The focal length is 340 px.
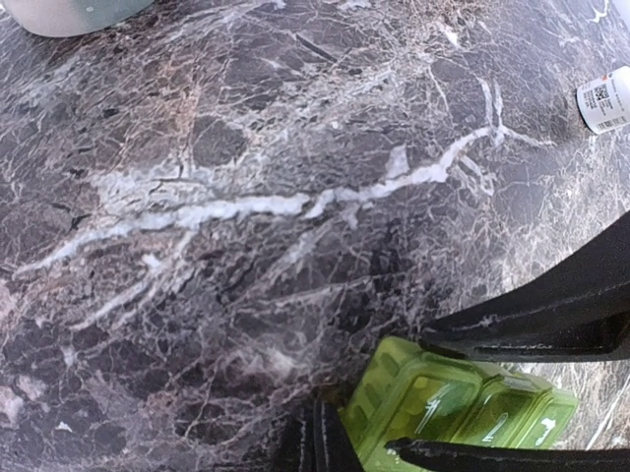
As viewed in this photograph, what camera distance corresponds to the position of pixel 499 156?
0.124 m

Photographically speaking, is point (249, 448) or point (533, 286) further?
point (249, 448)

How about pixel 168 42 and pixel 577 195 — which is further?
pixel 577 195

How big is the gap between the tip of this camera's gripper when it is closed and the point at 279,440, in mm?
15

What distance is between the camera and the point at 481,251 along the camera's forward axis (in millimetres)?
117

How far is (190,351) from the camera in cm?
8.8

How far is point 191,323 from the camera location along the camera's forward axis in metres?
0.089

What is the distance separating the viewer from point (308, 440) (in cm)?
7.3

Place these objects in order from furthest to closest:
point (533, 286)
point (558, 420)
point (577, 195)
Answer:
point (577, 195)
point (558, 420)
point (533, 286)

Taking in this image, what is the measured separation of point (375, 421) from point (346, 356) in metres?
0.026

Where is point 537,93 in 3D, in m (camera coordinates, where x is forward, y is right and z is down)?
(0.138, 0.122, -0.075)

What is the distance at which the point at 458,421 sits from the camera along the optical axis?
7.8cm

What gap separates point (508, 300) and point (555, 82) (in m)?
0.163

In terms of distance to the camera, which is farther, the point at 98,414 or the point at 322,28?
the point at 322,28

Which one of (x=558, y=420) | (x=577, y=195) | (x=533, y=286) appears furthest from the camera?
(x=577, y=195)

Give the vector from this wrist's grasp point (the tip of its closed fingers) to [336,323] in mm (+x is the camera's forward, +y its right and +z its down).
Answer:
(8, 7, -28)

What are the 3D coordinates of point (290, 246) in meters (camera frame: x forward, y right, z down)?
(0.098, -0.005, 0.003)

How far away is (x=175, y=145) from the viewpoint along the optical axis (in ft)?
0.300

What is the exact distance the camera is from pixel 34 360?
7.5 centimetres

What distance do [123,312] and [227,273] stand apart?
3.3 centimetres

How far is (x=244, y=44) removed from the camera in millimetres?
99

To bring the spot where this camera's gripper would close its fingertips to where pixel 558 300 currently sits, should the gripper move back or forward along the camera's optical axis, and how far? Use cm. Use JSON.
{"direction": "back", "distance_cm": 3.5}

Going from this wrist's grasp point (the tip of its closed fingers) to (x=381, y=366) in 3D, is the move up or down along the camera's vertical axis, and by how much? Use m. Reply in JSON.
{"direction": "up", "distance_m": 0.018}

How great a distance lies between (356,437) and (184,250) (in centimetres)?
7.1

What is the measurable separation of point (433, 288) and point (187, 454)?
9.8cm

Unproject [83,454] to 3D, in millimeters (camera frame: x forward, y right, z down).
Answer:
(75, -71, 69)

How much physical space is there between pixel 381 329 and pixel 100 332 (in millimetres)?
86
